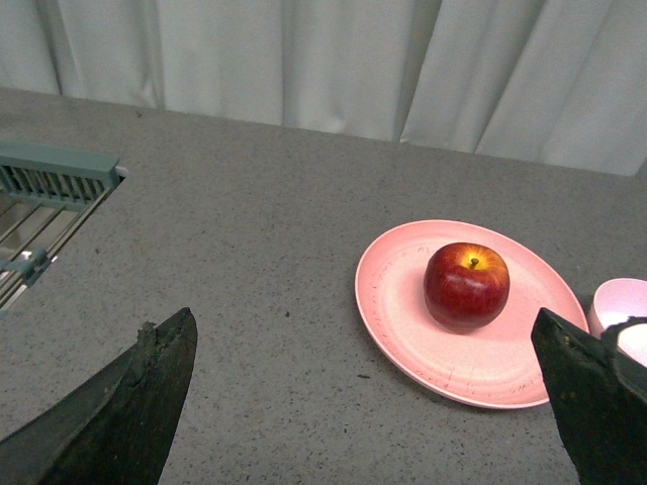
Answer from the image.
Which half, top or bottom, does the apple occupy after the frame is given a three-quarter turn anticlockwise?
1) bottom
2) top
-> 1
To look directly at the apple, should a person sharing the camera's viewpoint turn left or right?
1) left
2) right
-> 2
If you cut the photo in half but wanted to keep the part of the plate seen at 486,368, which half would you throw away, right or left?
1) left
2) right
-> 1
